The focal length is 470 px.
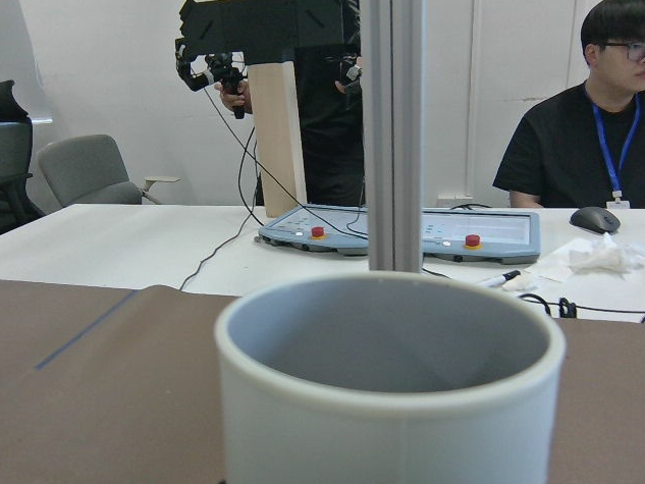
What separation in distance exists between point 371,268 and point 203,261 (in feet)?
1.94

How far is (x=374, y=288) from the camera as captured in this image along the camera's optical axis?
153 mm

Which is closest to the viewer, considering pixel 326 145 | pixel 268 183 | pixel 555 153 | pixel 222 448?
pixel 222 448

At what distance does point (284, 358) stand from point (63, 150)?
7.281 feet

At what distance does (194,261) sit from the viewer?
1.06 meters

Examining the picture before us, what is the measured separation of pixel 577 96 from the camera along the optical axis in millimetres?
1348

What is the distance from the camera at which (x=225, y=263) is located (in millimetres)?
1037

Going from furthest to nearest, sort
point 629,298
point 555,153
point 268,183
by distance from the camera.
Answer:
1. point 555,153
2. point 268,183
3. point 629,298

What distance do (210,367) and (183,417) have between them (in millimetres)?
77

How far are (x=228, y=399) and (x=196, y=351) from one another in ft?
1.59

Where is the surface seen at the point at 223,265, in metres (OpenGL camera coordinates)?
(-0.216, -0.051, -1.032)

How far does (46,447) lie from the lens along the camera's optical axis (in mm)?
437

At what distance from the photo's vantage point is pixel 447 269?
2.997ft

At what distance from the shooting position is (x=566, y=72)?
2.12 metres

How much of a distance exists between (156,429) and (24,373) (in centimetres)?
21.7

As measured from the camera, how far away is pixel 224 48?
1150 mm

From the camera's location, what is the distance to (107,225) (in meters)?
1.35

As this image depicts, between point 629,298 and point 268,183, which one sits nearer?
point 629,298

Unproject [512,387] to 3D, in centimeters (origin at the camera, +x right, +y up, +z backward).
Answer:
(3.7, -2.9, -9.3)

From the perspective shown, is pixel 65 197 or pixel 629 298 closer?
pixel 629 298

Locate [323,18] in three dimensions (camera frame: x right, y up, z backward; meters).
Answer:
(0.002, 0.507, -1.068)

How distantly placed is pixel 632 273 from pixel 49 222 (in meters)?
1.50

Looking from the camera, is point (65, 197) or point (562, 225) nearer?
point (562, 225)
